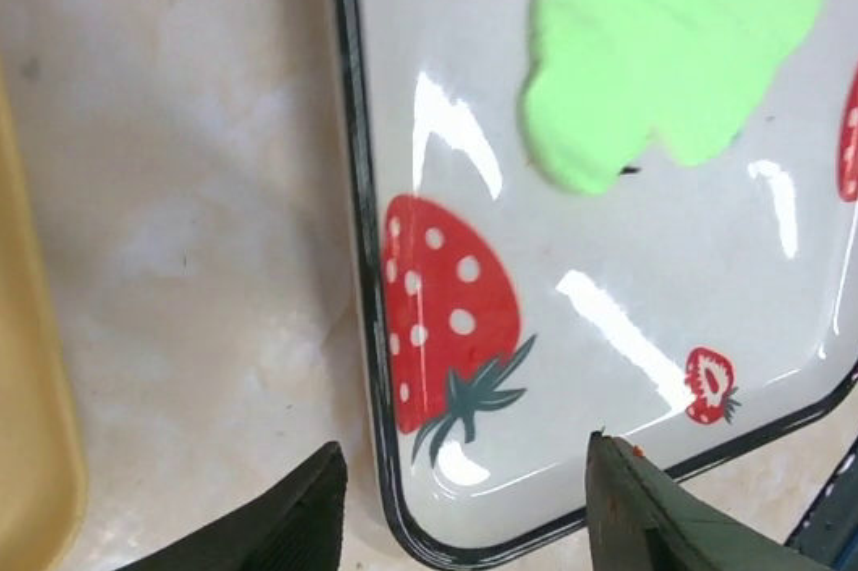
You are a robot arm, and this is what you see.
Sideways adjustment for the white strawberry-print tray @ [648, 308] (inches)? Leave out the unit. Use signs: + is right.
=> 2.5
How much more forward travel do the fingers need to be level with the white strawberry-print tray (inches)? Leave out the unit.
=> 4.1
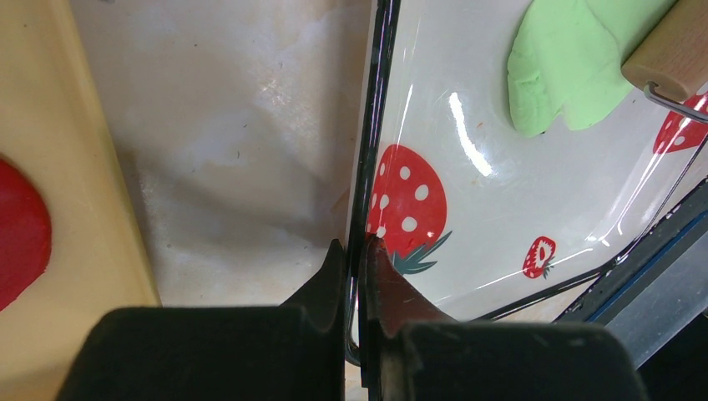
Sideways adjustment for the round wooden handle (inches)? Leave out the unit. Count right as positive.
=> 5.2
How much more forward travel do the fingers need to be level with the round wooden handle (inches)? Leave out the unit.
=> 2.5
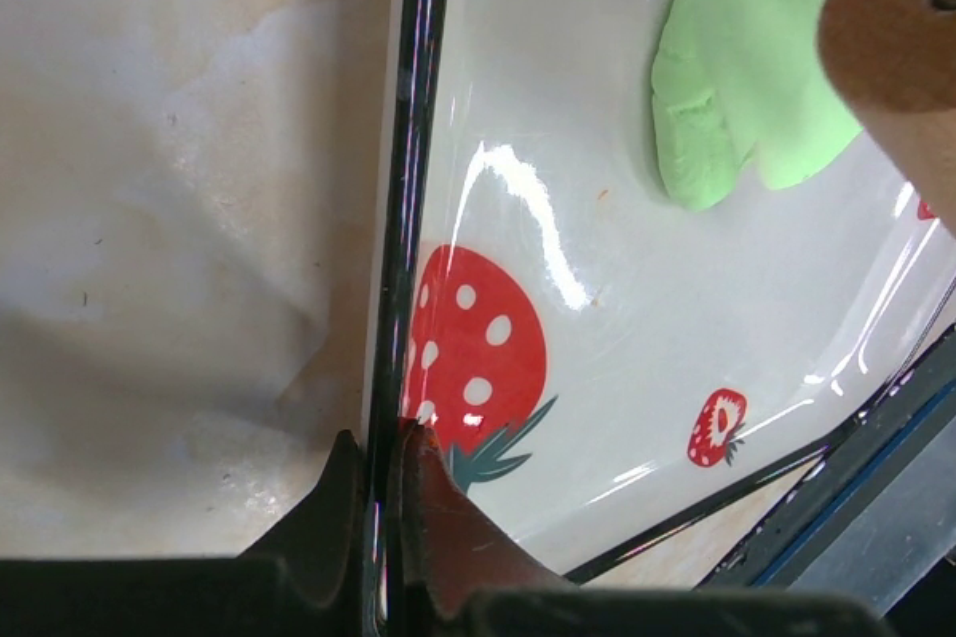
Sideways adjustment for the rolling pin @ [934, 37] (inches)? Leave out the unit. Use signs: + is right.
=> 2.5
